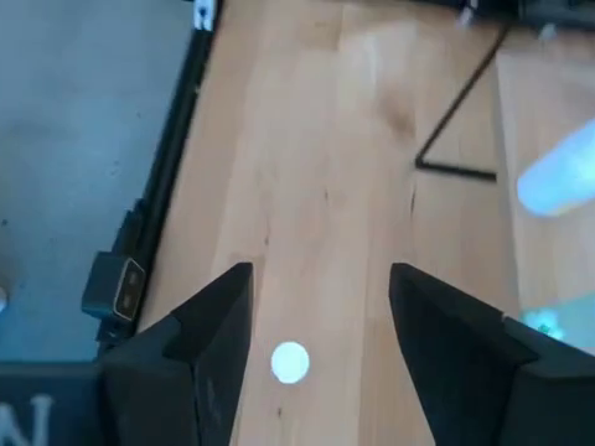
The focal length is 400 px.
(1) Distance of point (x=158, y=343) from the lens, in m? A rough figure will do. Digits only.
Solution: 0.06
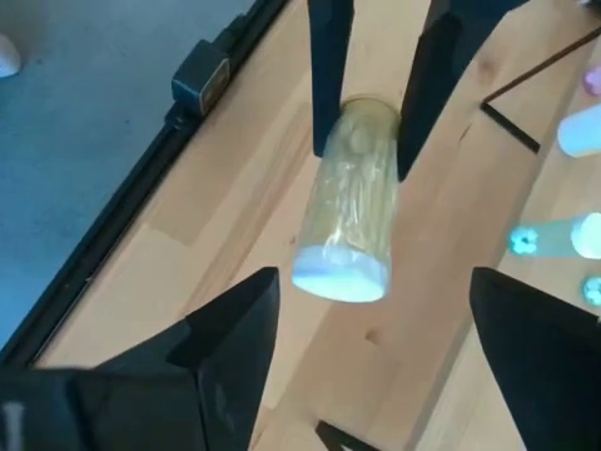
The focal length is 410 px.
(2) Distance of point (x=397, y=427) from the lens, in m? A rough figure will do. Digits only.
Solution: 0.39
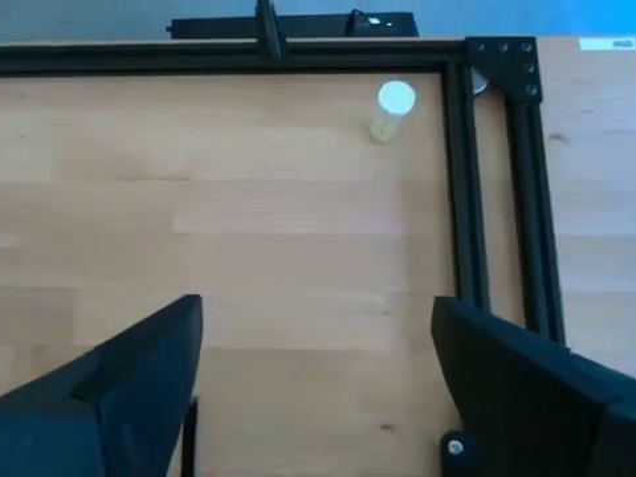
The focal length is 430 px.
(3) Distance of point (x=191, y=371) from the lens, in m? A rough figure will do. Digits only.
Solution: 0.09
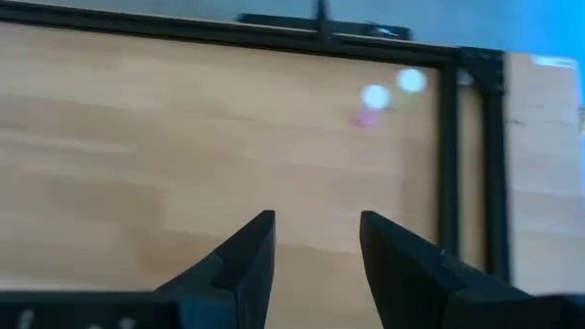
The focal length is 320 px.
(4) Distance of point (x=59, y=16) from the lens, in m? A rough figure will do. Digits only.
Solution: 0.42
